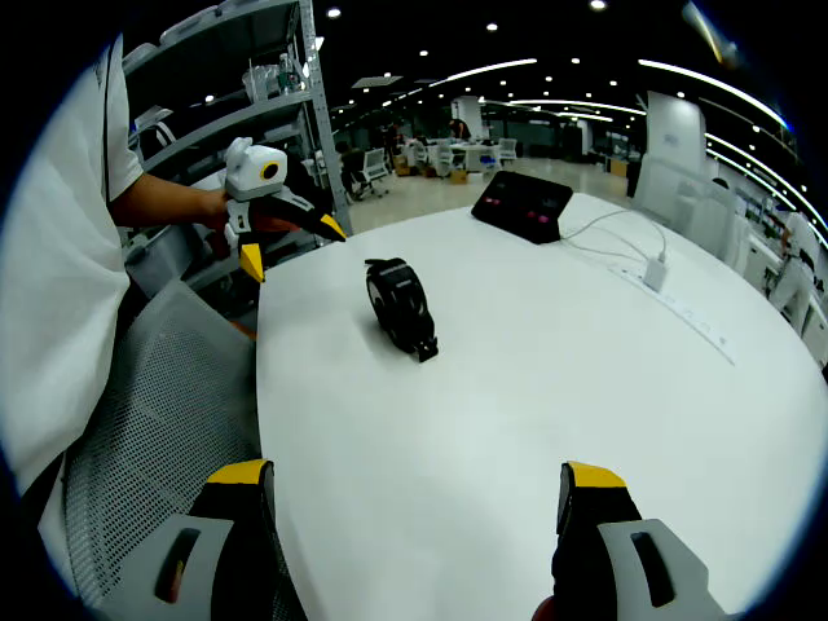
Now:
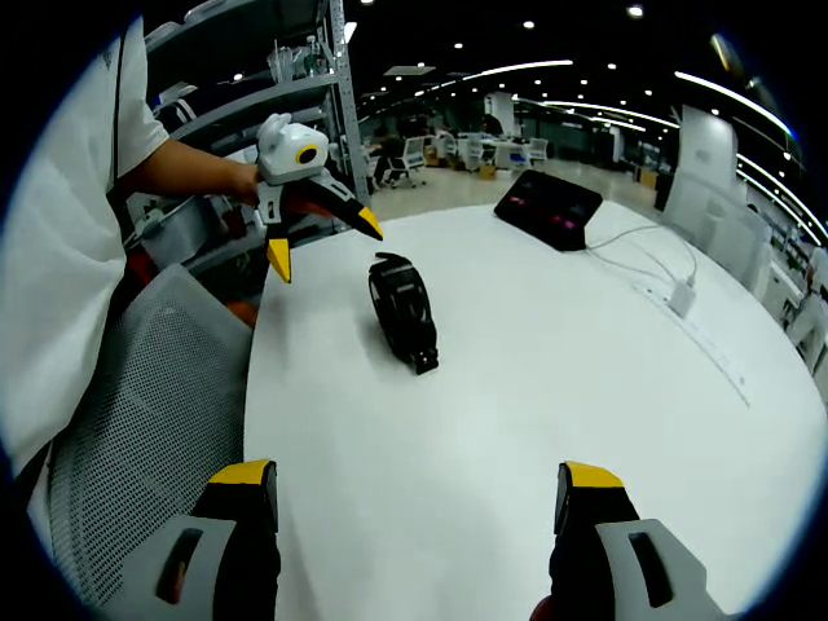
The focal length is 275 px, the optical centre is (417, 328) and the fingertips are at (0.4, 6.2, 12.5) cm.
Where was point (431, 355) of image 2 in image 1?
[431, 344]
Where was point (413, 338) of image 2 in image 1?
[412, 330]
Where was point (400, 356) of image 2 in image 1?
[402, 347]
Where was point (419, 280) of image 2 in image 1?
[415, 276]
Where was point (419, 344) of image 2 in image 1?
[419, 335]
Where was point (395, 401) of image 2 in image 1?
[396, 394]
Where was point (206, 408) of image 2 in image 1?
[215, 417]
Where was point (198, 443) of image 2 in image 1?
[211, 452]
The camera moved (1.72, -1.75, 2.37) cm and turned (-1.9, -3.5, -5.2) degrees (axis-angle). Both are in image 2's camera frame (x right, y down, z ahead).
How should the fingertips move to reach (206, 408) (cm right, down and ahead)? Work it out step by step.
Same point in image 1: (215, 417)
Lens distortion: too large to triangulate
Depth by eye: about 22.9 cm
Right of the camera: about -23.4 cm
Down from the camera: about 8.8 cm
Offset = (right, down, depth) - fingertips = (-23.4, 8.8, 22.9) - (0.4, 6.2, 12.5) = (-23.8, 2.6, 10.4) cm
Would the fingertips close on that exact spot? no
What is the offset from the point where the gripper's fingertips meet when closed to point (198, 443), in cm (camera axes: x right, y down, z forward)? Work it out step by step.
Same point in image 1: (211, 452)
Lens distortion: too large to triangulate
Depth by eye: about 19.3 cm
Right of the camera: about -22.0 cm
Down from the camera: about 11.5 cm
Offset = (right, down, depth) - fingertips = (-22.0, 11.5, 19.3) - (0.4, 6.2, 12.5) = (-22.4, 5.3, 6.8) cm
Would the fingertips close on that exact spot? no
